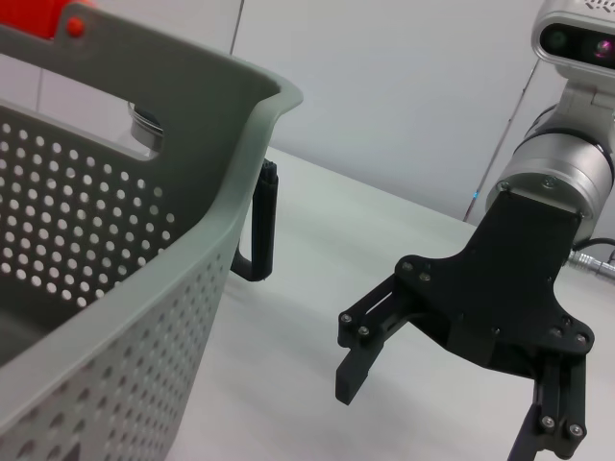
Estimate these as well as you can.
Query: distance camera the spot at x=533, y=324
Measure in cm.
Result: 26.2
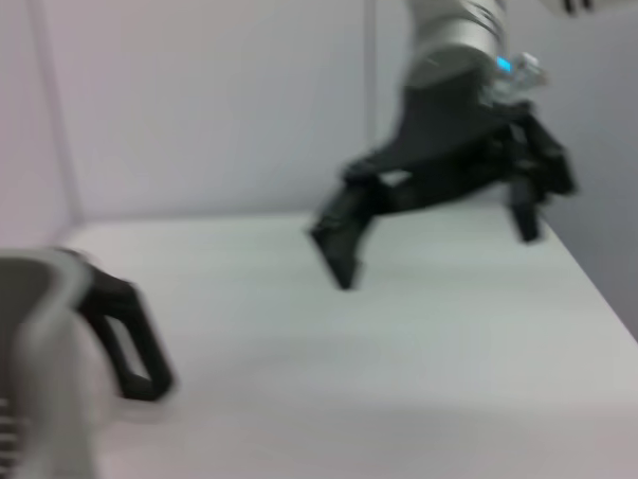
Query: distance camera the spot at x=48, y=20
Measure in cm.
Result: 73.6
